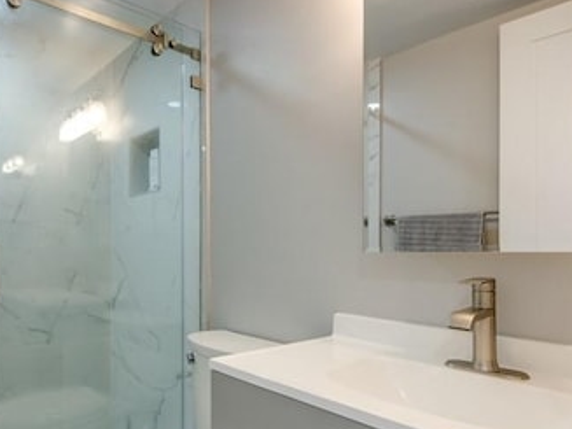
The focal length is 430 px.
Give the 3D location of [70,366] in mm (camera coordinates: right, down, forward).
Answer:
(-885, 625, 1591)

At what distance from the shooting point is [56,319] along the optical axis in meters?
1.53

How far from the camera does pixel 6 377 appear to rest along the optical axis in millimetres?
1291

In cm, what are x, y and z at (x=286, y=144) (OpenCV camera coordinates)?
(-2, -22, 150)

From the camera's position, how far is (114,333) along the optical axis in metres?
1.79

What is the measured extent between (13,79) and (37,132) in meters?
0.19

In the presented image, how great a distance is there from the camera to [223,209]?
1.70 m

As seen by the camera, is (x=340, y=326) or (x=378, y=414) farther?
(x=340, y=326)

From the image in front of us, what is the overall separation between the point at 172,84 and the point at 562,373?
1.63 metres

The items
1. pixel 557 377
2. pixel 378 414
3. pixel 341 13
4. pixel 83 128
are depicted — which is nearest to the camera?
pixel 378 414

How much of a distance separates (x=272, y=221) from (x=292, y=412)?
2.66 ft

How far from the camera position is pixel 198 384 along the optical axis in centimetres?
140

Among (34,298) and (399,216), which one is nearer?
(399,216)

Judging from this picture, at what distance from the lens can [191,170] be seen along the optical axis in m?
1.84

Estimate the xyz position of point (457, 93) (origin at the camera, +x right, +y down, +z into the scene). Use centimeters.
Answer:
(37, -27, 113)

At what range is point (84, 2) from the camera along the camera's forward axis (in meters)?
1.56

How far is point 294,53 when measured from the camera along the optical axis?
150 cm

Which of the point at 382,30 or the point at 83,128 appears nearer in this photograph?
the point at 382,30

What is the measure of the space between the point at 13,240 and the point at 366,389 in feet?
3.98

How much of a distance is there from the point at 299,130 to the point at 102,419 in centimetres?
143

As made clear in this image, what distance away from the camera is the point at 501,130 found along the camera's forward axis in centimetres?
106

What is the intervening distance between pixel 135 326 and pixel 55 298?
0.41 metres

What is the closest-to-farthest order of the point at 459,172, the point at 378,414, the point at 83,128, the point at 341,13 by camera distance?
the point at 378,414 → the point at 459,172 → the point at 341,13 → the point at 83,128
